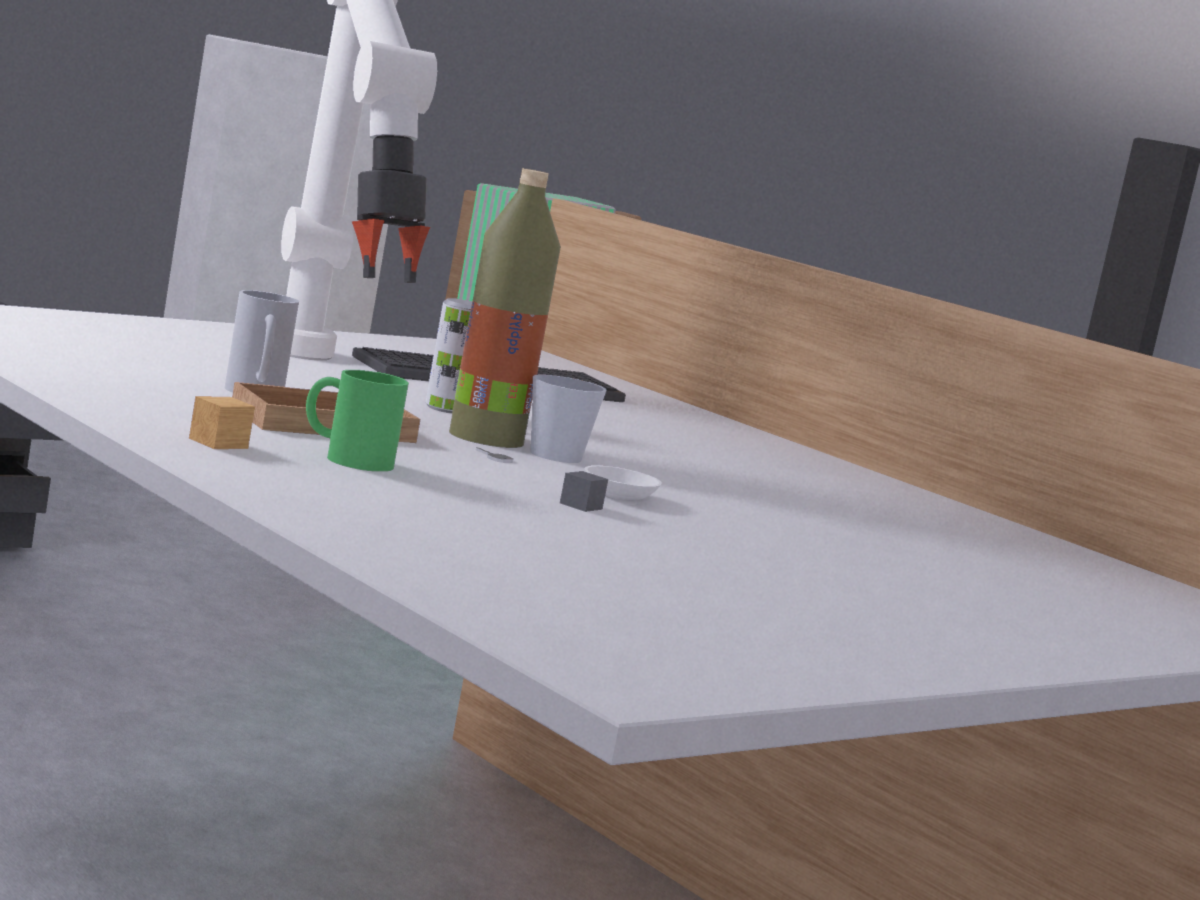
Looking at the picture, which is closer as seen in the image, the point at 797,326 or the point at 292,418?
the point at 292,418

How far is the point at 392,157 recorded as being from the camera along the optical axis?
221.0 centimetres

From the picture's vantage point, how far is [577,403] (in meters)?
2.170

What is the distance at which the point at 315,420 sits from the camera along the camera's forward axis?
1993mm

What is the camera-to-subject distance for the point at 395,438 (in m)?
1.966

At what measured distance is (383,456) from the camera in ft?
6.423

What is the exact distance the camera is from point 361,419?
1.941 metres

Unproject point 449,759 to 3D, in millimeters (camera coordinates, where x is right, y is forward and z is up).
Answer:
(-241, 3112, -495)

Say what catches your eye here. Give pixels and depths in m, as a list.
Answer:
- block (221, 422): 1.913 m

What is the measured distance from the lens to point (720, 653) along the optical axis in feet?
5.057

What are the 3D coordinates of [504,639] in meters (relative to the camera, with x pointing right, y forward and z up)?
(-0.072, 1.465, -0.143)

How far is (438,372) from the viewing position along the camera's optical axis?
2.351m

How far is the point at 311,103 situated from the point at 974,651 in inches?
129.25

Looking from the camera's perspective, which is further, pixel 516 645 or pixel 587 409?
pixel 587 409

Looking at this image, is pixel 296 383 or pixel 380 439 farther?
pixel 296 383

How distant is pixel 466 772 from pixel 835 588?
135.9cm

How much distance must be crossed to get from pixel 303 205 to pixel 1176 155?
1.490 metres

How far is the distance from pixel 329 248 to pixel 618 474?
25.14 inches
